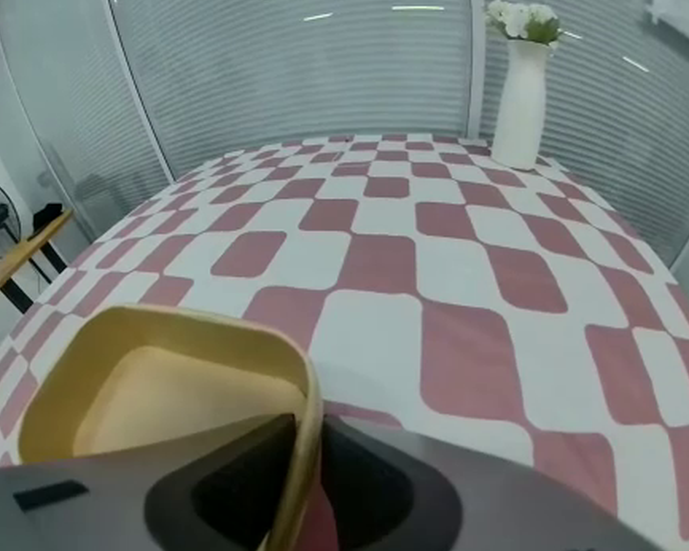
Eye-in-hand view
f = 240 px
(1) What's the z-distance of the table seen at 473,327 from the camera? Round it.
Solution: Approx. 6 inches
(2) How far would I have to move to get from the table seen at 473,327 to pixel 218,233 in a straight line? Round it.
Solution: Approx. 12 inches
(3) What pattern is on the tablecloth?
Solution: Pink and white checks
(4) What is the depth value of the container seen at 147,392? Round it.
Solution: Approx. 5 inches
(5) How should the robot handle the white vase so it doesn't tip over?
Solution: Grip it gently around the body and keep it upright while moving it slowly.
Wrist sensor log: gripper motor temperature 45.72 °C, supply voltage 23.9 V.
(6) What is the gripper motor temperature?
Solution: 45.72 °C
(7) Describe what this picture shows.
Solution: A gripper holds the rim of a yellowish tray over a table with a checked cloth, with a white vase of flowers standing near the far edge.
